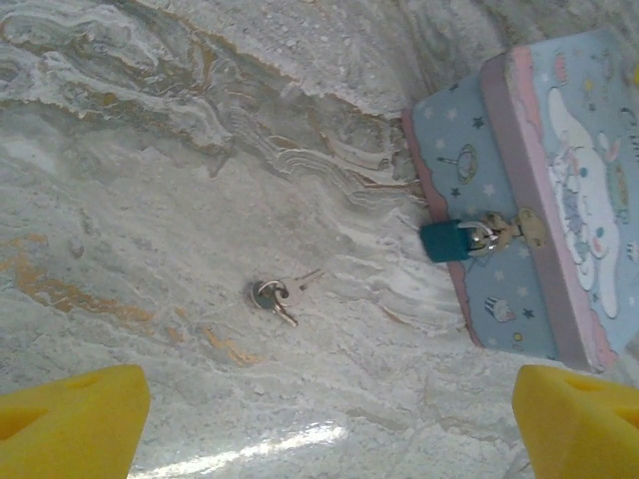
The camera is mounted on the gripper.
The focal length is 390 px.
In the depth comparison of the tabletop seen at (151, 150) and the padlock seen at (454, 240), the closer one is the tabletop.
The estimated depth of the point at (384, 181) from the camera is 23.4 centimetres.
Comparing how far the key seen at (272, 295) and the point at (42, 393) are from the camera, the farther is the key seen at (272, 295).
